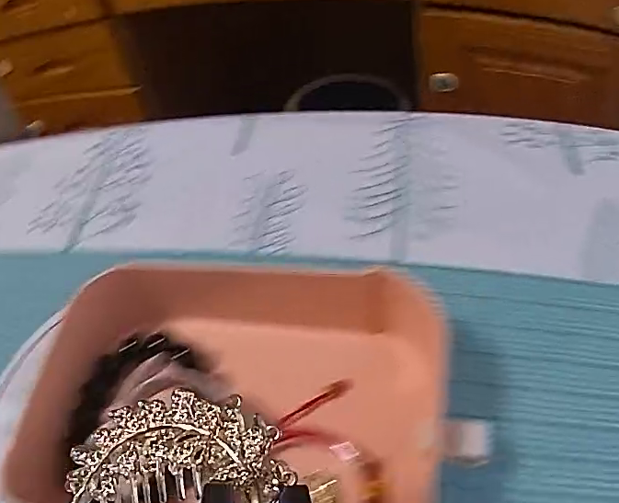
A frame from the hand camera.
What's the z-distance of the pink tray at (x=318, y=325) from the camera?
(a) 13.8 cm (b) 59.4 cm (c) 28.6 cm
(c) 28.6 cm
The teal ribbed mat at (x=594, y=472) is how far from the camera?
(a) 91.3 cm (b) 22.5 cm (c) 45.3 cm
(b) 22.5 cm
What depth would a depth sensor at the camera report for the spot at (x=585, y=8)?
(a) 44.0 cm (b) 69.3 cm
(b) 69.3 cm
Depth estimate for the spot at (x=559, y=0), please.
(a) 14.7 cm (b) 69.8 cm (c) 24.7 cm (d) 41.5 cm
(b) 69.8 cm
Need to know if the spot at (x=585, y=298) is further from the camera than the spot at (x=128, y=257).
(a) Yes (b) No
(b) No
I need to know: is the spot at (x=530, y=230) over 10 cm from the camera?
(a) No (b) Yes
(b) Yes
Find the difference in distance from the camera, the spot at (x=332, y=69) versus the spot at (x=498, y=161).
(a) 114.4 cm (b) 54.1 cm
(b) 54.1 cm
